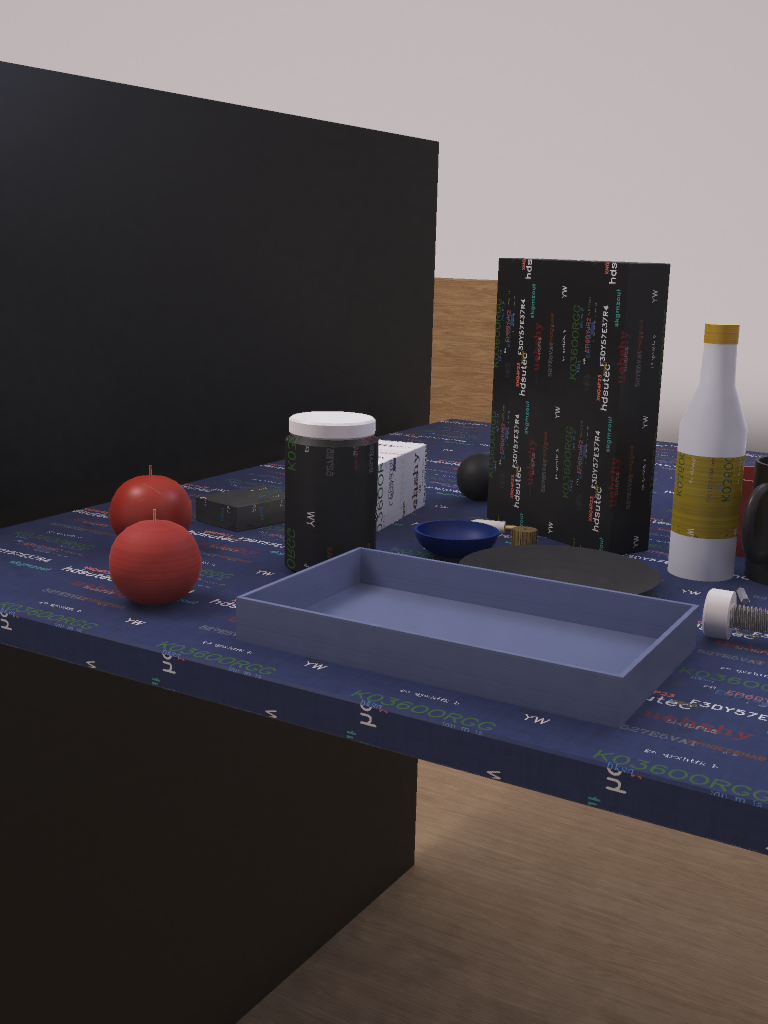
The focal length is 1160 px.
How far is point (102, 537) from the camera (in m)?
1.163
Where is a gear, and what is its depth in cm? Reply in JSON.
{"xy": [524, 535], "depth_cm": 114.2}
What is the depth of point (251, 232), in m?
1.554
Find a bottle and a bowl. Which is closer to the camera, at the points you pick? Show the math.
Bottle: at (710, 466), depth ≈ 104.0 cm
Bowl: at (455, 531), depth ≈ 116.7 cm
Comparison: 104.0 < 116.7
Closer to the camera: bottle
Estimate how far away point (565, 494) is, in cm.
117.7
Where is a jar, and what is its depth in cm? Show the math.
Pixel: (329, 486)
Edge pixels: (330, 558), (332, 411)
Size in pixels = √((332 − 330)² + (558 − 411)²) = 147 px
Actual size ≈ 13.2 cm
Distance from the camera = focal length × actual size ÷ size in pixels = 1160 × 13.2 ÷ 147 = 104.2 cm
